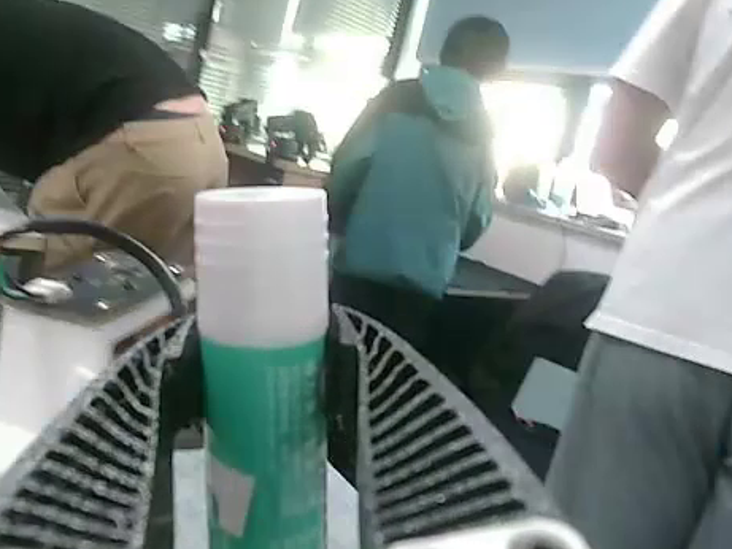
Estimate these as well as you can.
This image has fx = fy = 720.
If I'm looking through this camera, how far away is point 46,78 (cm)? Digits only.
105.8
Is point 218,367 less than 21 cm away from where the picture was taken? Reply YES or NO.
YES
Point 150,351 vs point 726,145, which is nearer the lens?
point 150,351
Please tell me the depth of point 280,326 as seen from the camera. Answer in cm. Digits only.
12.0
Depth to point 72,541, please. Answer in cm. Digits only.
8.3
